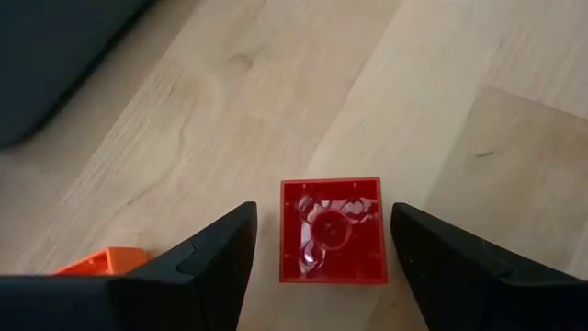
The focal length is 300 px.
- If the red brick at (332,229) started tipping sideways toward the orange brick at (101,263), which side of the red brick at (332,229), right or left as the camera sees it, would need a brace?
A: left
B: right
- A
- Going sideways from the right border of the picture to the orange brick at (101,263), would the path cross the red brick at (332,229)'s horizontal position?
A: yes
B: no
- A
